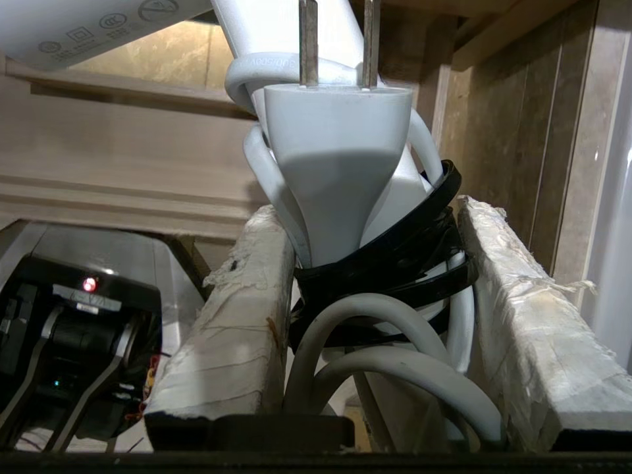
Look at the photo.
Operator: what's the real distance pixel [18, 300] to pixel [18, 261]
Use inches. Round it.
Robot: 4 in
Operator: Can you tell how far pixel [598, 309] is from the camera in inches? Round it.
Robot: 20 in
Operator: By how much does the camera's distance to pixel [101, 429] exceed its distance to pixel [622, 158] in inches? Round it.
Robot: 19 in
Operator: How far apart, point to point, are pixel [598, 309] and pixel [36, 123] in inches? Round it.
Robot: 37 in
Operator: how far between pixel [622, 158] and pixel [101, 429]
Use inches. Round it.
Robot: 44 in
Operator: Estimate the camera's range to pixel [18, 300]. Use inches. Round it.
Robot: 34 in
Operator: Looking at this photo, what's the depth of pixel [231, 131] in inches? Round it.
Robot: 31 in
